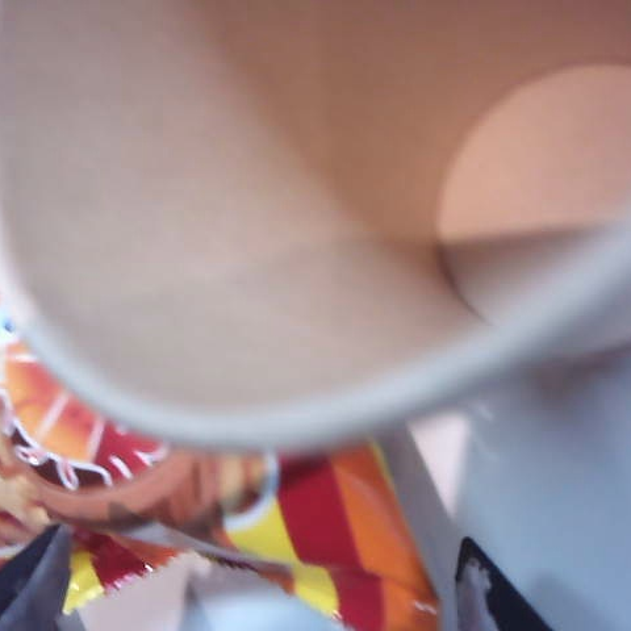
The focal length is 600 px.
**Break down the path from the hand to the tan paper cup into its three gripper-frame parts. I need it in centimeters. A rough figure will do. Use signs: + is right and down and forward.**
-1, -6, 1

